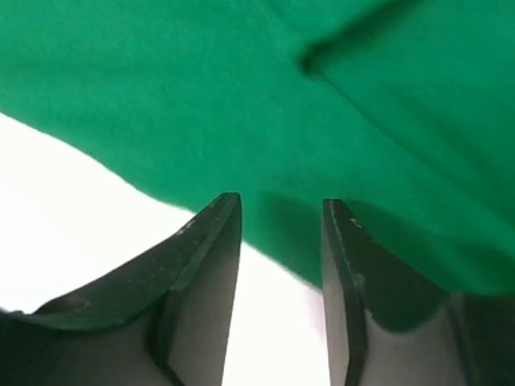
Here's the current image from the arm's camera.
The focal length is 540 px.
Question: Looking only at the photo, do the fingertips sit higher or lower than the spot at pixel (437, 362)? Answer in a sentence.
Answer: The fingertips are higher in the photo.

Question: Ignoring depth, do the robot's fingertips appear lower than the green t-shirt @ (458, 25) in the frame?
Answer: Yes.

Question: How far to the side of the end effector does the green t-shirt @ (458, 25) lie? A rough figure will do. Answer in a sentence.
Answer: With respect to the gripper tips, the lateral displacement of the green t-shirt is 43 millimetres right.

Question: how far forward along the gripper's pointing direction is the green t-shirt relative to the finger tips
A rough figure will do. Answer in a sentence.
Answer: In the pointing direction, the distance still to close between the jaws and the green t-shirt is 22 millimetres.

